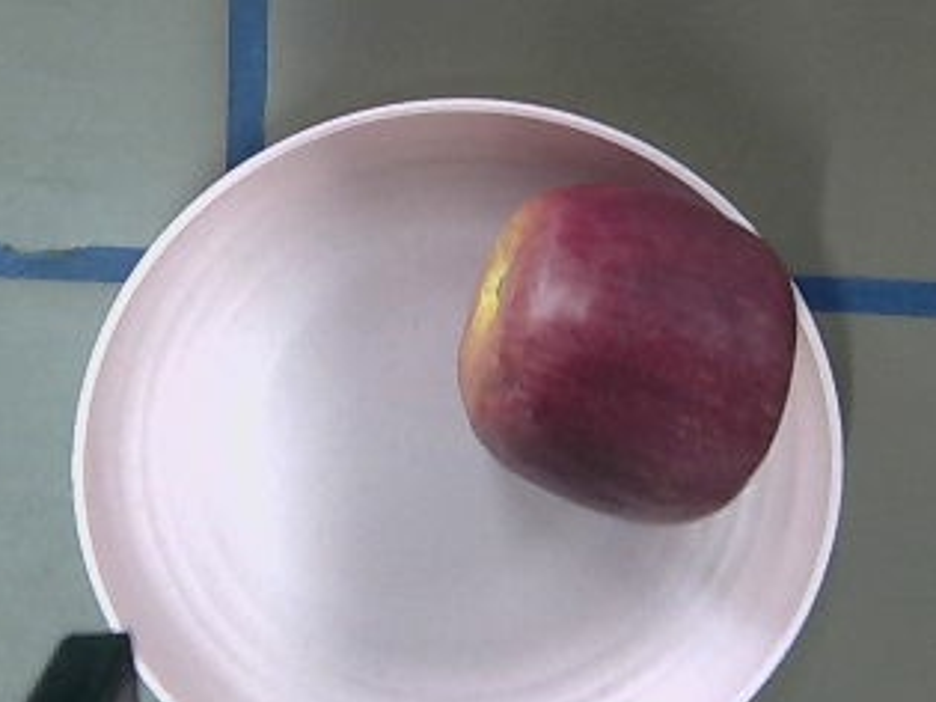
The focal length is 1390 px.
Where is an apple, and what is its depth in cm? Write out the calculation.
Location: (628, 343)
Edge pixels: (580, 503), (684, 190)
Span in the image = √((684 − 580)² + (503 − 190)²) = 330 px
Real span ≈ 7.6 cm
Depth = focal length × real span ÷ span in the image = 1390 × 7.6 ÷ 330 = 32.0 cm
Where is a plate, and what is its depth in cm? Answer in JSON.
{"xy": [417, 641], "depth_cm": 39.3}
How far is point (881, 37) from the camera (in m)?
0.36
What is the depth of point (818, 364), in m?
0.35
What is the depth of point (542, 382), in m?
0.30
